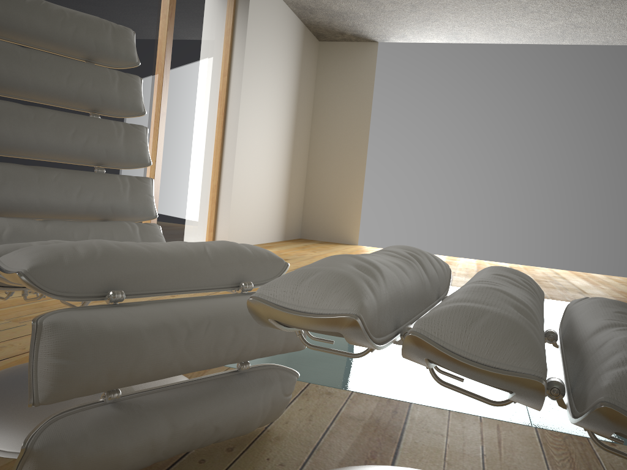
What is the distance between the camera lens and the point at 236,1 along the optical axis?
4721 millimetres

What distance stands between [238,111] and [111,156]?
3.33 meters

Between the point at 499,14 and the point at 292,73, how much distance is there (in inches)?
85.1

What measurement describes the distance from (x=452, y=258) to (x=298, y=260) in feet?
7.67

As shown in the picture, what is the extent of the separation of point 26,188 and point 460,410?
119cm

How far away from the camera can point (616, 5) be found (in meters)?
4.76

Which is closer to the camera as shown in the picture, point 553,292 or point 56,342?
point 56,342

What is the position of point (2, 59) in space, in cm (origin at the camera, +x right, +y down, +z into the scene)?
(-74, -38, 130)

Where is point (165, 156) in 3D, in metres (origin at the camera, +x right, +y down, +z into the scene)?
(-1.08, -0.45, 3.95)

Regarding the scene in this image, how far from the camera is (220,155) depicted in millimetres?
4747

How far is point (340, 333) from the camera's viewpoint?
55 cm

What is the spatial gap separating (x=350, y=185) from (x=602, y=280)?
2889mm

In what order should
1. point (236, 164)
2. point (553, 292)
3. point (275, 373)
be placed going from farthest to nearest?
1. point (236, 164)
2. point (553, 292)
3. point (275, 373)

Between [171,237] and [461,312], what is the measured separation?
3843 mm

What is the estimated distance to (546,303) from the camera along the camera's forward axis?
3.38m

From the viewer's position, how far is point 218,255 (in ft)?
3.51

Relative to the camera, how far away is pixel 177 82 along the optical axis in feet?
13.1

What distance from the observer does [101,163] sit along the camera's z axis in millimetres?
1495

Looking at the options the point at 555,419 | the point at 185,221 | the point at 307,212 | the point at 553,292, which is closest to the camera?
the point at 555,419

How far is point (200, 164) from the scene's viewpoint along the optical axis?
4461 millimetres

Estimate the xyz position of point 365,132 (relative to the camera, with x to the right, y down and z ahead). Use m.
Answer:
(0.63, -1.04, 6.54)

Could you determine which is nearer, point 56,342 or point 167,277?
point 56,342

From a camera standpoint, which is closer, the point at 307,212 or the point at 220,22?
the point at 220,22
